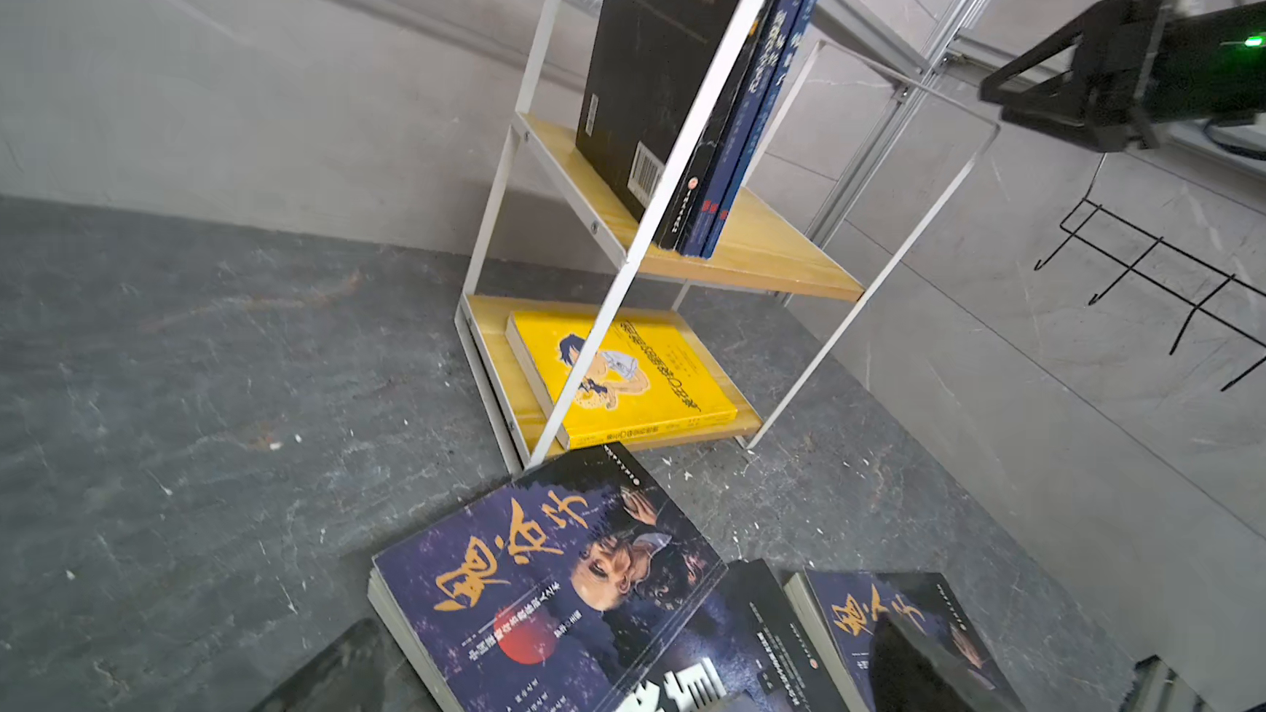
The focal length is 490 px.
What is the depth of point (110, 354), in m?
0.333
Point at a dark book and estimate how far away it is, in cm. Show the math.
Position in the image: (535, 600)
Edges: (436, 699), (693, 526)
Size in pixels = sqrt((693 - 436)^2 + (699 - 526)^2) = 310 px
Physical size ≈ 21.1 cm
Depth = focal length * physical size / size in pixels = 490 * 21.1 / 310 = 33.4 cm
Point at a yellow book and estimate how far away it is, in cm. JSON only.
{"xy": [651, 394], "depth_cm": 47.6}
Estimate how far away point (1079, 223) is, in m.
0.665
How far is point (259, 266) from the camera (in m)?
0.449
